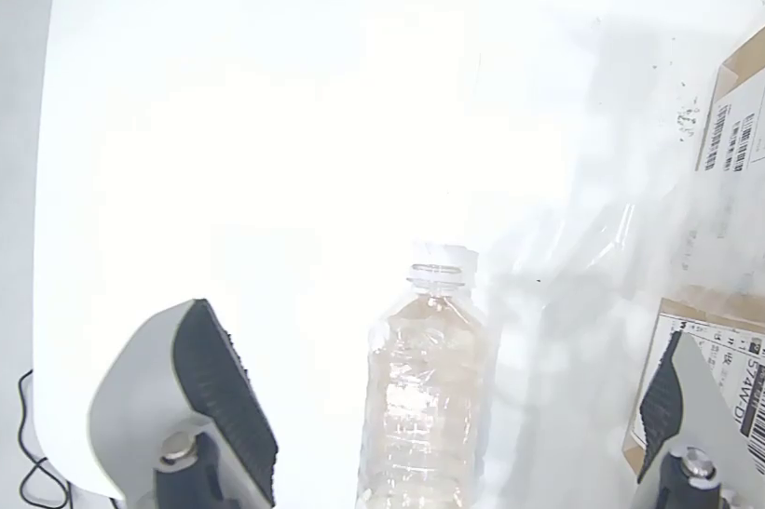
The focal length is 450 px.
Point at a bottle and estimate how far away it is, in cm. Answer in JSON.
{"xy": [429, 359], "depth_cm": 26.2}
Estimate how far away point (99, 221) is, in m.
0.28
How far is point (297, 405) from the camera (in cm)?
29.4
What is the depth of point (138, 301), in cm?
29.1
